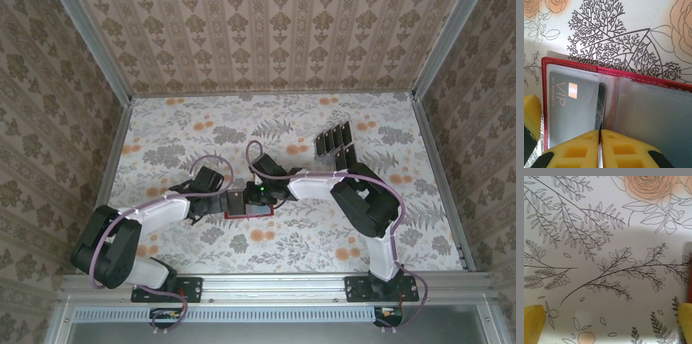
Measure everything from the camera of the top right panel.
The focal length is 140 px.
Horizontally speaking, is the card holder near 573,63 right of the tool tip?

nope

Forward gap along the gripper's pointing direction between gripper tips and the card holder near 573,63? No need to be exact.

Still 3 cm.

